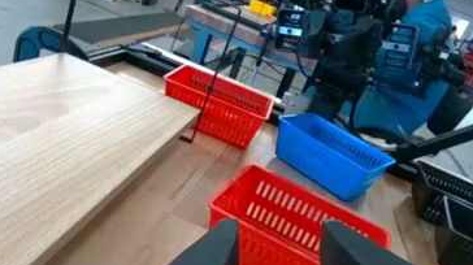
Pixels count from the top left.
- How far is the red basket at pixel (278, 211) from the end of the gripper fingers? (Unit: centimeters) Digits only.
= 32.6
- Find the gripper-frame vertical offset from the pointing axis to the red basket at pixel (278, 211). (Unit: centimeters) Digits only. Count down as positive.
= 13.5
